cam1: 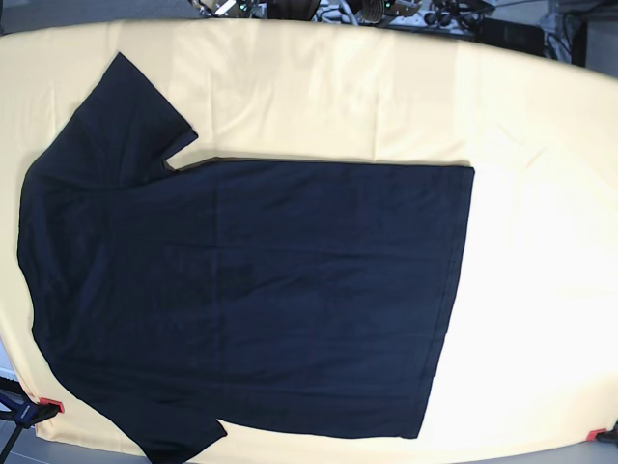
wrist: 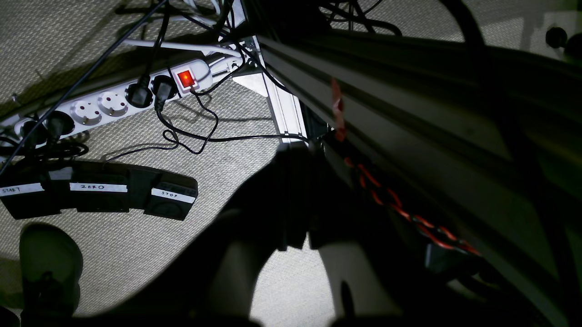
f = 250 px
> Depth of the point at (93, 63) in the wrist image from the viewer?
16.2in
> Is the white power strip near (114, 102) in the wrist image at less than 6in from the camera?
No
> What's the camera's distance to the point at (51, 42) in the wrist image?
15.1in
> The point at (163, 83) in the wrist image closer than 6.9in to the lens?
No
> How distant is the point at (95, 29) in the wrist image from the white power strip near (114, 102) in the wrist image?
4.8in
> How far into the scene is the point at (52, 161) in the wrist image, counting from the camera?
17.7in
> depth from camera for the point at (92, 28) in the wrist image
15.3in
